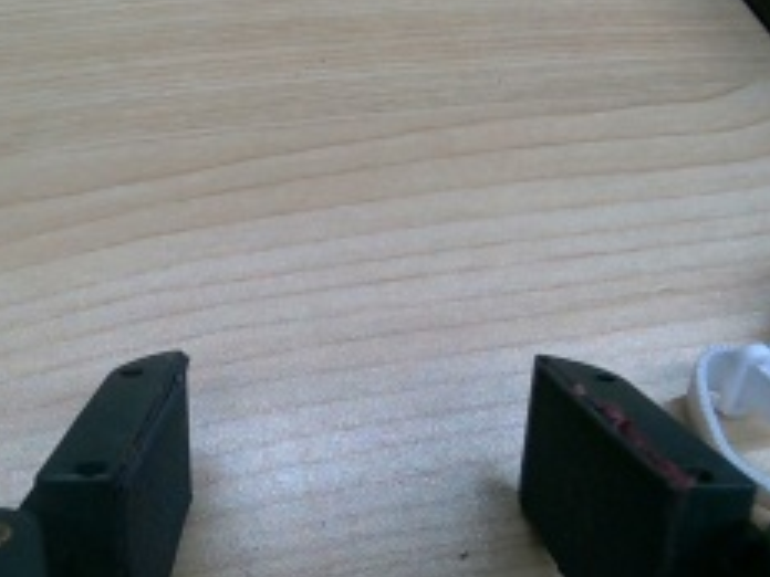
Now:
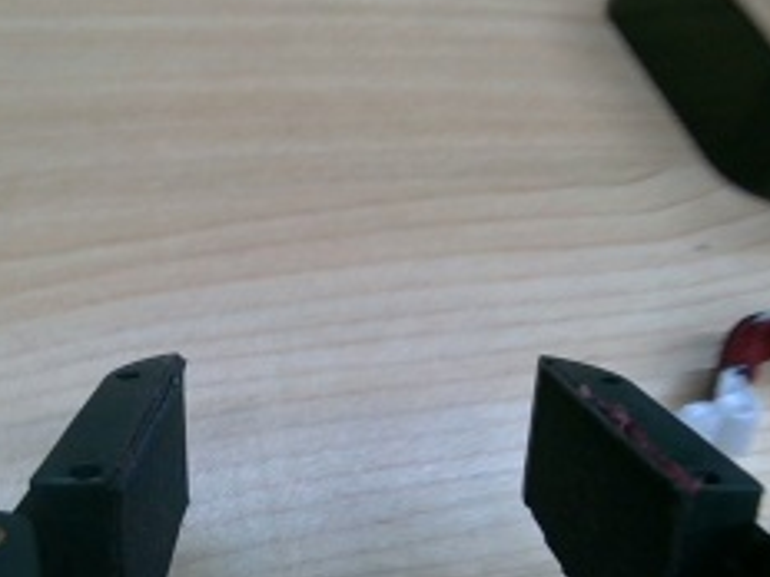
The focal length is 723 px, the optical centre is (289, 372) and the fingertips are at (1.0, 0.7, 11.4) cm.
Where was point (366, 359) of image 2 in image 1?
[410, 297]
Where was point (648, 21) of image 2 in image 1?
out of view
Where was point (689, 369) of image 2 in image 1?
out of view
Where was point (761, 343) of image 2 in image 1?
out of view
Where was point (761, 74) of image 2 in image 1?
out of view
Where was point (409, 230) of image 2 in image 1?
[458, 158]
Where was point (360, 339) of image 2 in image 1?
[402, 276]
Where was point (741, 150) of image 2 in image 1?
out of view
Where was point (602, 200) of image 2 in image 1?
[679, 118]
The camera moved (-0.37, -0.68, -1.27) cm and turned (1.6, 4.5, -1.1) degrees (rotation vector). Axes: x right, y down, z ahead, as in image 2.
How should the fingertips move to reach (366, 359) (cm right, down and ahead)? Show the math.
Same point in image 1: (410, 297)
Lens distortion: small
Corrected for the turn = (410, 297) rotated by (-1.6, -4.5, 1.1) degrees = (353, 320)
Shift in y = 320 - 359 = -39 px
Pixels from centre = 320 - 372 = -52 px
Depth = (focal length * move down - pixels from centre * move ahead) / shift = (723 * (-0.68) - (-52) * (-1.27)) / (-39) = (-491.64 - 66.04) / (-39) = -557.68 / (-39) = 14.3 cm
Right of the camera = (x - centre x) * depth / focal length = (366 - 289) * 14.3 / 723 = 1.5 cm
Down from the camera = (y - centre y) * depth / focal length = (359 - 372) * 14.3 / 723 = -0.3 cm
Offset = (right, down, depth) - fingertips = (1.5, -0.3, 14.3) - (1.0, 0.7, 11.4) = (0.5, -1.0, 2.9) cm
Between the fingers? no
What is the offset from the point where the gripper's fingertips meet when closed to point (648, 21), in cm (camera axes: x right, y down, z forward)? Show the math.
Same point in image 1: out of view, so can't triangulate
Depth ~ 19.7 cm
Right of the camera ~ 9.9 cm
Down from the camera ~ -9.7 cm
Offset = (right, down, depth) - fingertips = (9.9, -9.7, 19.7) - (1.0, 0.7, 11.4) = (8.9, -10.4, 8.3) cm
Between the fingers? no
